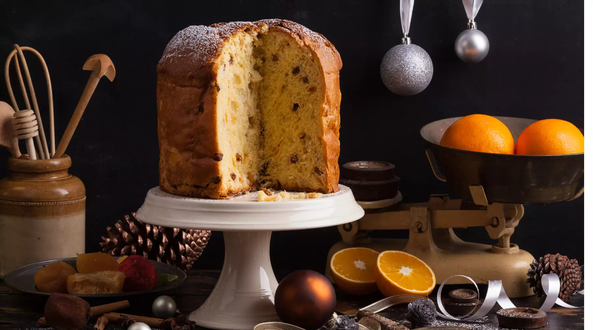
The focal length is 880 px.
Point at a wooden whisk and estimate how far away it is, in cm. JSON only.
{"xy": [34, 99], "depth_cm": 96.7}
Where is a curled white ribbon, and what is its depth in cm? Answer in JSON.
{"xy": [504, 298], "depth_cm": 86.5}
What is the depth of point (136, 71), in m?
1.04
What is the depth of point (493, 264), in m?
0.91
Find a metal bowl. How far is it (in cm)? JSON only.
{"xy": [505, 169], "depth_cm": 86.1}
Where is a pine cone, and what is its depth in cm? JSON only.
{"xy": [155, 242], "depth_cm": 98.1}
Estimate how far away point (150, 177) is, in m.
1.06
